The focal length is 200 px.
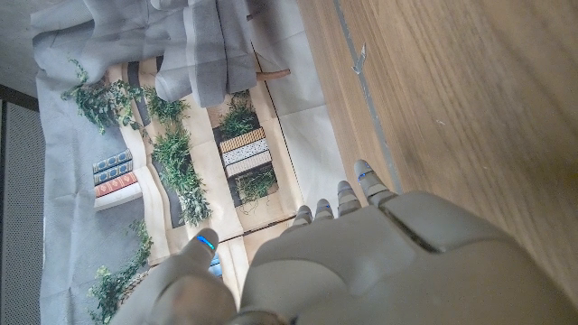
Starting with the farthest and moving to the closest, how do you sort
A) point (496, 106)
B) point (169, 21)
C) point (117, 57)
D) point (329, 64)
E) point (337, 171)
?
point (169, 21) > point (117, 57) > point (337, 171) > point (329, 64) > point (496, 106)

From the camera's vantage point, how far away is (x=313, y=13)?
449 millimetres

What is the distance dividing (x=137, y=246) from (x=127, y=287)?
93 mm

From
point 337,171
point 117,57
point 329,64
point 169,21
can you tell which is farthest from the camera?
point 169,21

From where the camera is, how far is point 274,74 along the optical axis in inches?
23.52

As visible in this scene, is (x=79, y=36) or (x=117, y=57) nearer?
(x=117, y=57)

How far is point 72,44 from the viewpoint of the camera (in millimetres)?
647

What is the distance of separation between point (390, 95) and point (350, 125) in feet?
0.538

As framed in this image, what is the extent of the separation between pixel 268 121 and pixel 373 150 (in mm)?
321

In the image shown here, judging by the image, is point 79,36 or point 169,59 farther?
point 79,36

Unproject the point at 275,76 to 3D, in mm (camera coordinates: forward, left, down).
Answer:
(595, 44, -263)

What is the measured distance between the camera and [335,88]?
418 mm

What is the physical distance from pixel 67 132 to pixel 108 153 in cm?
18.0

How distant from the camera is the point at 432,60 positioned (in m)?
0.145

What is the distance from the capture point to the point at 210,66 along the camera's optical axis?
59.4 centimetres

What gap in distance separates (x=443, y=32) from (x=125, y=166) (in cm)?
73.2

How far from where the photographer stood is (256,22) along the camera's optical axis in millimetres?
637

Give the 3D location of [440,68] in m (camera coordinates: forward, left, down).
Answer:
(0.139, -0.104, -0.067)

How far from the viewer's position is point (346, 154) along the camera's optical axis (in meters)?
0.460

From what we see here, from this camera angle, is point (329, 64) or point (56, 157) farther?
point (56, 157)

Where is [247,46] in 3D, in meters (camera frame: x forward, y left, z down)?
(0.627, 0.135, -0.363)

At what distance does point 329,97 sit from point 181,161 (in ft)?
1.373

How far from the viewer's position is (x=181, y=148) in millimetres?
544
